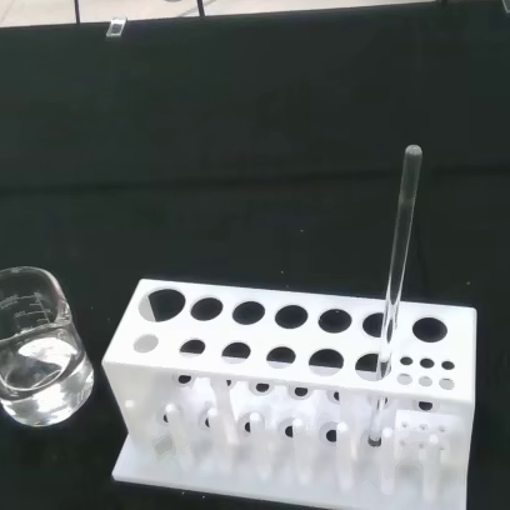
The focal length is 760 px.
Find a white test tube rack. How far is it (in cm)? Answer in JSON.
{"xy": [198, 391], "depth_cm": 53.7}
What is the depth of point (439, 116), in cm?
79.1
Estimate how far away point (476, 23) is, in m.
0.93
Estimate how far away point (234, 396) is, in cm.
54.6
